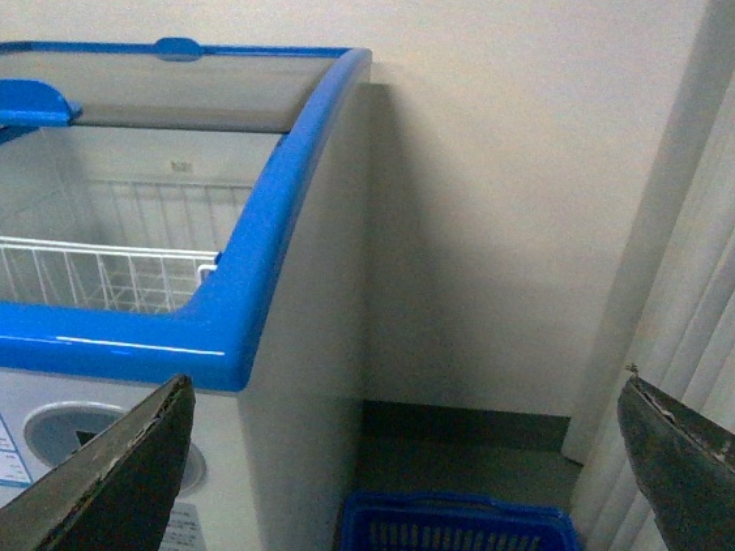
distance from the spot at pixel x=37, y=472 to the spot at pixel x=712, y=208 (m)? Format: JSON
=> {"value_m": 0.639}
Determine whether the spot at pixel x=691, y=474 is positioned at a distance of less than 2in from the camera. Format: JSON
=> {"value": false}
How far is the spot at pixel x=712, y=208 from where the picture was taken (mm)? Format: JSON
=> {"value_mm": 542}
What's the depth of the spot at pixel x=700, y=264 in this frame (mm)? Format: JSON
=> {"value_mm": 561}
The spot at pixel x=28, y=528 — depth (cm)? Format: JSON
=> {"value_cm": 6.2}
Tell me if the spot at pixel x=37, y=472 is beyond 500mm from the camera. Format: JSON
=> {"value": false}
